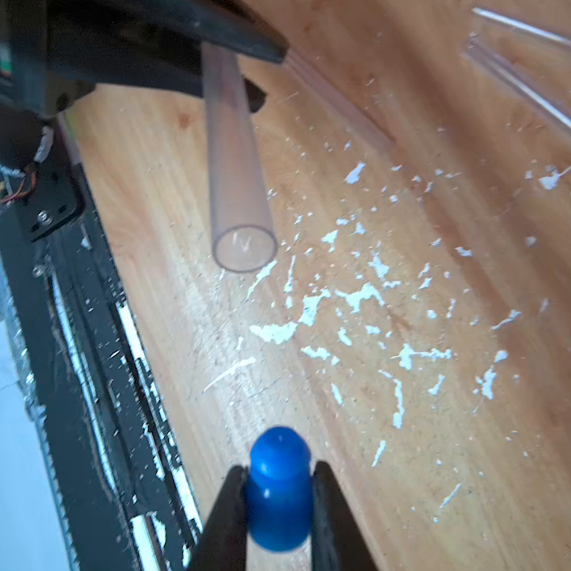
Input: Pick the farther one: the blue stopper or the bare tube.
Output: the bare tube
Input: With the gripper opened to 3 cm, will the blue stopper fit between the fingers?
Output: yep
